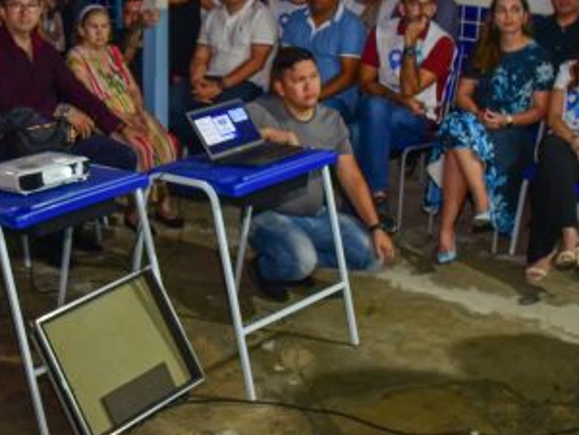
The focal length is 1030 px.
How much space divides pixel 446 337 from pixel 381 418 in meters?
0.84

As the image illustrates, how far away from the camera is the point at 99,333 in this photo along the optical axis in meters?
3.80

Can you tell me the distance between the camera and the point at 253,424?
389 cm

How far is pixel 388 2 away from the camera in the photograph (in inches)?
274

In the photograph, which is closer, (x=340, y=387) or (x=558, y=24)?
(x=340, y=387)

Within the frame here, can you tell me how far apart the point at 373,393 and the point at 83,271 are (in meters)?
1.84

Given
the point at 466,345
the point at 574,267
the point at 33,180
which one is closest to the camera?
the point at 33,180

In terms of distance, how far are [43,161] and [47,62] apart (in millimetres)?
1512

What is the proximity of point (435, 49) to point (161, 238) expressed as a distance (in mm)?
1953

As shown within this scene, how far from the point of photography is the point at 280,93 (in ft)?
15.9

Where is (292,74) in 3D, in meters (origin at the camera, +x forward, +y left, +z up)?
(4.73, -0.01, 0.66)

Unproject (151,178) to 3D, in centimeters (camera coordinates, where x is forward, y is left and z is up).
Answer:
(406, 55, 15)

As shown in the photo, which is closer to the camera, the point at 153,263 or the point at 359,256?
the point at 153,263

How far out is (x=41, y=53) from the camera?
523cm

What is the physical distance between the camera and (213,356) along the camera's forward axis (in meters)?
4.43

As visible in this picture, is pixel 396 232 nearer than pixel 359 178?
No

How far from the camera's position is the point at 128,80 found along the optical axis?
5.75 meters

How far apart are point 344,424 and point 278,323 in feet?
3.02

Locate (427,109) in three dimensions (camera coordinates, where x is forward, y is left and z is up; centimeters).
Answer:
(615, -80, 64)

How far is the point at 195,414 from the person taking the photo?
155 inches

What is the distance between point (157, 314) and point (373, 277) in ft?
5.39

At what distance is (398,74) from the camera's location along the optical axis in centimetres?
621

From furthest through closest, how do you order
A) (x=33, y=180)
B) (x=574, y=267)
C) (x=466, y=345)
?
(x=574, y=267) → (x=466, y=345) → (x=33, y=180)
